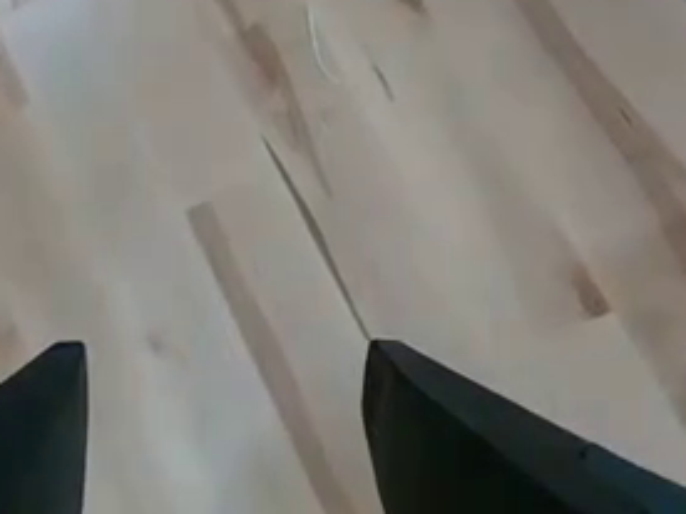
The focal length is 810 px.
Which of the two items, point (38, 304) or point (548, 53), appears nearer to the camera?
point (38, 304)

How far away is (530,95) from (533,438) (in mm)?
286

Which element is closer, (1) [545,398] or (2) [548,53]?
(1) [545,398]

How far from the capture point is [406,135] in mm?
347

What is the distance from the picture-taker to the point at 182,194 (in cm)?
34.2

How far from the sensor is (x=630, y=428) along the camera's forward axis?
0.324 metres

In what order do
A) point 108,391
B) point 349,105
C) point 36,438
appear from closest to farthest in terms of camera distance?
1. point 36,438
2. point 108,391
3. point 349,105

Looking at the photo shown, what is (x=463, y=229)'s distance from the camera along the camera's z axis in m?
0.339

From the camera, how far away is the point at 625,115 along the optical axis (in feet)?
1.144

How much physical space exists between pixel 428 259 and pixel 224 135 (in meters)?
0.100

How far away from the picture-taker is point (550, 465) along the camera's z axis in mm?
77

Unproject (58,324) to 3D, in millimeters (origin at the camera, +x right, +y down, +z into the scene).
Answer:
(-121, 29, 330)

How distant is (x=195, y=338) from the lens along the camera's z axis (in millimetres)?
330

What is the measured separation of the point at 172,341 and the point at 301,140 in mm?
101

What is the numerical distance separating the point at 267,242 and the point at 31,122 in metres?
0.123

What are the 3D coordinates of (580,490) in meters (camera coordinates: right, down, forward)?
(0.019, 0.019, 0.073)

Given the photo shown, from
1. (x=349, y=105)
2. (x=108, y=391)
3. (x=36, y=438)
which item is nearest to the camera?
(x=36, y=438)

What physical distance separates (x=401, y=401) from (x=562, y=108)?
0.275 meters

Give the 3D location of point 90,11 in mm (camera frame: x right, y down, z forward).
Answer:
(-116, -115, 360)

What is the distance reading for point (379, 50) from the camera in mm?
355

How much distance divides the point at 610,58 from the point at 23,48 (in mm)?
253

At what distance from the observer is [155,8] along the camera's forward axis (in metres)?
0.360

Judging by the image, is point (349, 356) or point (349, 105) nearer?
point (349, 356)
